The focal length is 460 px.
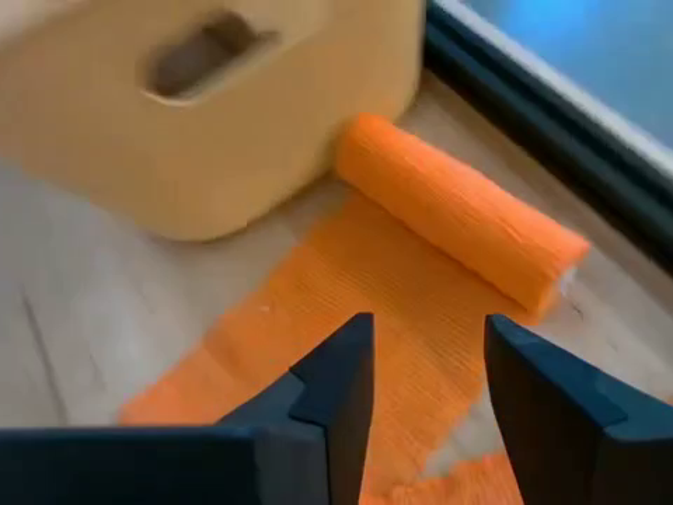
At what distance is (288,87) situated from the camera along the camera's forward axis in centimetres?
15.9

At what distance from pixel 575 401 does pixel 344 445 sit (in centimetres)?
3.5

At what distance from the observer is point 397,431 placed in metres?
0.155

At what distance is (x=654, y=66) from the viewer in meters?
0.191

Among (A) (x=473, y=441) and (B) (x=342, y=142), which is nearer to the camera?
(A) (x=473, y=441)

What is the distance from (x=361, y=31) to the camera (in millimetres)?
157

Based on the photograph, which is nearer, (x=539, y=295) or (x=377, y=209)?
(x=539, y=295)

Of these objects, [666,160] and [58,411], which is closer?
[666,160]

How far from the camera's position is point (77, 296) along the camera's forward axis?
222 mm

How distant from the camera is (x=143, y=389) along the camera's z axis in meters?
0.192

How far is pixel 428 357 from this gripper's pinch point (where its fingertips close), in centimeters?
6.0

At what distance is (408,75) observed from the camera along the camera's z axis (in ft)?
0.629

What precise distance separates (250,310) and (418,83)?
0.438 feet

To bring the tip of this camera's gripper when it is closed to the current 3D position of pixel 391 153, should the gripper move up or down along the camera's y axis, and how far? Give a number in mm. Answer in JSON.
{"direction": "up", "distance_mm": 56}

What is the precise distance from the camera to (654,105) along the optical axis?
18.1 centimetres

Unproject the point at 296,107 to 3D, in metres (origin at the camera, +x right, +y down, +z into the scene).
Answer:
(-0.014, -0.053, 0.167)

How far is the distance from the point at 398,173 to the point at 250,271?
78 millimetres

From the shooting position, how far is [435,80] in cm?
21.8

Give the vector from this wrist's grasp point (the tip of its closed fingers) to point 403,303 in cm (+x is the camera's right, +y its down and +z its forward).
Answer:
(0.3, 0.1, 6.7)

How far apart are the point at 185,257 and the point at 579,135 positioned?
6.89 inches

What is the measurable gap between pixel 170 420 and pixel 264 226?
87 millimetres

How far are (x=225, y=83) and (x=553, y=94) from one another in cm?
12.6

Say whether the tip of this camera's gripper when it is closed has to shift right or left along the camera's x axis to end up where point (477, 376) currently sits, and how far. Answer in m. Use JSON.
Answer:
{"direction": "right", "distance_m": 0.026}

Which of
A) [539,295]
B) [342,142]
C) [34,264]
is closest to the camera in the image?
[539,295]

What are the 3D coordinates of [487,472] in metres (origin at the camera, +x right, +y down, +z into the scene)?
(0.049, 0.071, 0.141)

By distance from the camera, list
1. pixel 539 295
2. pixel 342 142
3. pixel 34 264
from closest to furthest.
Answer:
pixel 539 295 < pixel 342 142 < pixel 34 264

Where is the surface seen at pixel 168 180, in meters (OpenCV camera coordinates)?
(-0.059, -0.026, 0.169)
